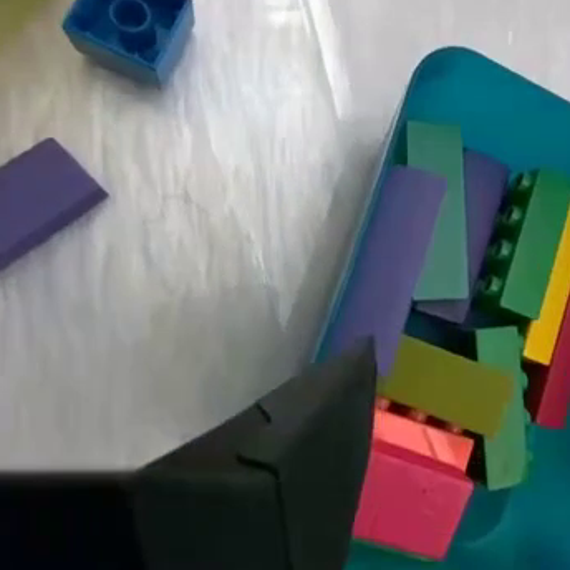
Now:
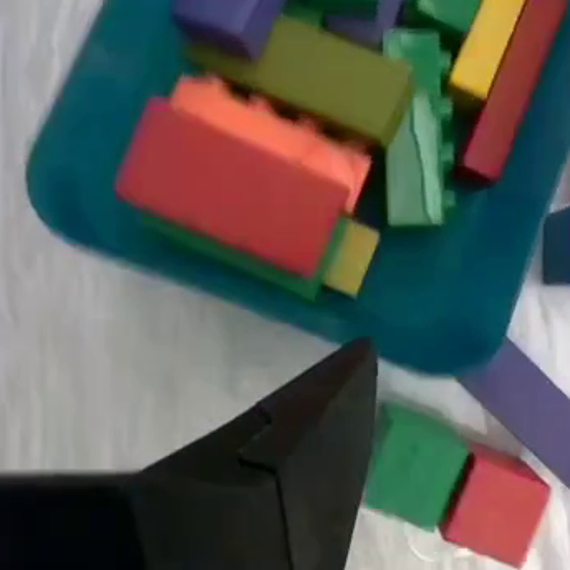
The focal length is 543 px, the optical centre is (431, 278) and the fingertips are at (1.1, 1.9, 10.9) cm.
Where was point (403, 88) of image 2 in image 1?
[504, 395]
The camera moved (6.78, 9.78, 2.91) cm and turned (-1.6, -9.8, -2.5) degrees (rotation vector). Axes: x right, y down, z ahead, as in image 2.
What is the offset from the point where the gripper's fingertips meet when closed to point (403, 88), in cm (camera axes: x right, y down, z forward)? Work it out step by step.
Match in image 1: (504, 395)
Lens distortion: small
Corrected for the turn = (504, 395) rotated by (1.6, 9.8, 2.5) degrees = (596, 389)
Shift in y = 389 - 88 = 301 px
Pixels from centre = 389 - 278 = 111 px
Depth = (focal length * move down - pixels from centre * move ahead) / shift = (543 * 9.78 - 111 * 2.91) / 301 = (5310.54 - 323.01) / 301 = 4987.53 / 301 = 16.6 cm
Right of the camera = (x - centre x) * depth / focal length = (403 - 431) * 16.6 / 543 = -0.9 cm
Down from the camera = (y - centre y) * depth / focal length = (88 - 278) * 16.6 / 543 = -5.8 cm
Offset = (right, down, depth) - fingertips = (-0.9, -5.8, 16.6) - (1.1, 1.9, 10.9) = (-2.0, -7.7, 5.7) cm
Between the fingers? no
